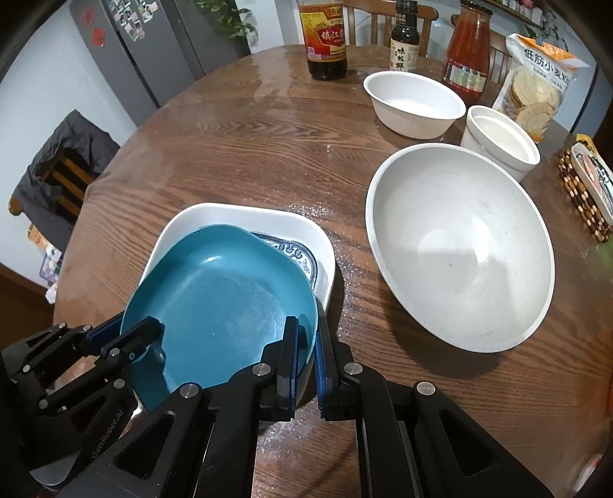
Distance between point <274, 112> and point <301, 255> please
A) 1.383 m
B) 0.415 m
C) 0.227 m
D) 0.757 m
C
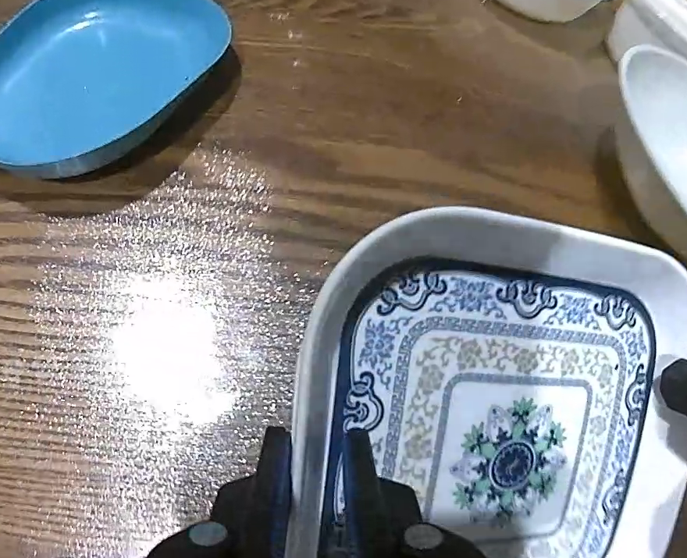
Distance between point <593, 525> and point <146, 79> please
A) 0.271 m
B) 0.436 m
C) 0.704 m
A
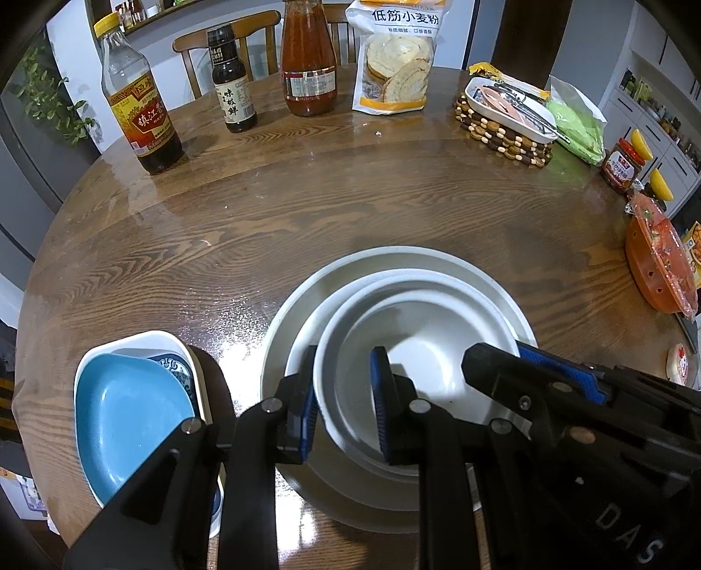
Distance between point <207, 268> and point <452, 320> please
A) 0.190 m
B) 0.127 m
A
